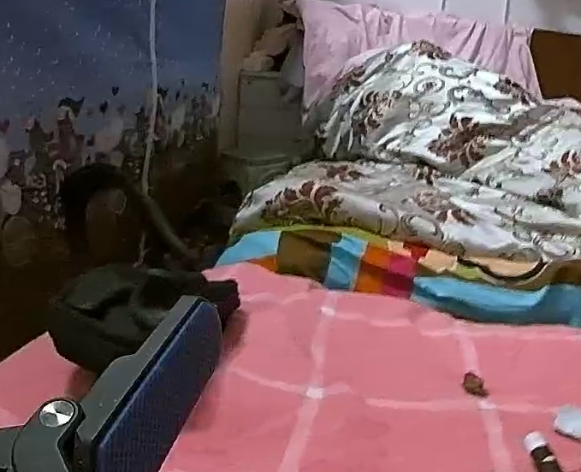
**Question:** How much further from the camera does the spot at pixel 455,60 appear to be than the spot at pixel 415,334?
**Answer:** around 1015 mm

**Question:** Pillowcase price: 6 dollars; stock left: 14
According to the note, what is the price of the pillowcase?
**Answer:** 6 dollars

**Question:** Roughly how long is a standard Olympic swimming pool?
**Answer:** An Olympic swimming pool is 50 metres long.

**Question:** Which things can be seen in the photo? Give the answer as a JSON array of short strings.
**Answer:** ["pink cloth with pale lines", "white floral quilt", "multicoloured striped cloth", "pink fabric at the back", "dark blue patterned hanging", "black pouch-like item", "dark device with a blue textured face", "small brown object", "small black and white object", "small pale object"]

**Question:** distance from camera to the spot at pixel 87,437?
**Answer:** around 79 mm

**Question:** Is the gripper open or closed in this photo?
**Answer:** It isn't possible to tell, because the gripper's jaws can't be clearly made out.

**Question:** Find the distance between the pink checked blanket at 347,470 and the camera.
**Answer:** around 243 mm

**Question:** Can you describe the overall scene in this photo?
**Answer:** The photo shows a bedroom with a bed covered in several layers of bedding, including a pink cloth with pale lines and a white floral quilt. A dark pouch-like item and a few small objects lie on the pink cloth. A dark blue patterned curtain or hanging is on the left.

